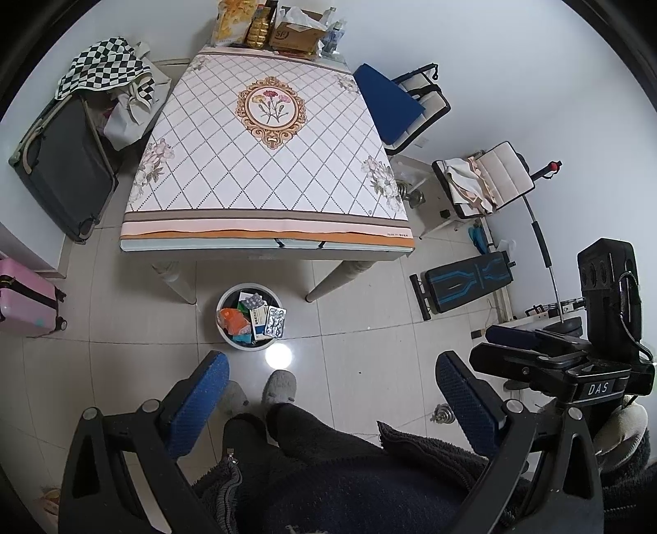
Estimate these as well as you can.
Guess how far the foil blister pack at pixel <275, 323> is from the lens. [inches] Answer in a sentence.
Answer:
In this image, the depth of the foil blister pack at pixel <275, 323> is roughly 33.7 inches.
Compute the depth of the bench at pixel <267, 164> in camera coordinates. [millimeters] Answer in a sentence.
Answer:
In this image, the depth of the bench at pixel <267, 164> is roughly 527 millimeters.
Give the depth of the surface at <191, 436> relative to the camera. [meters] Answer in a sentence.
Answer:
Relative to the camera, the surface at <191, 436> sits at a depth of 0.071 meters.
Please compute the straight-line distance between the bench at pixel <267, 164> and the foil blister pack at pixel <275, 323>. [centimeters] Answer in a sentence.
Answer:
distance from the bench at pixel <267, 164> to the foil blister pack at pixel <275, 323> is roughly 53.6 centimeters
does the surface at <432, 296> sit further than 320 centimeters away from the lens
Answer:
no
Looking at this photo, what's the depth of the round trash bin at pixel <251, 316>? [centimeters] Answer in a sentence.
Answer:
The round trash bin at pixel <251, 316> is at a depth of 85.3 centimeters.
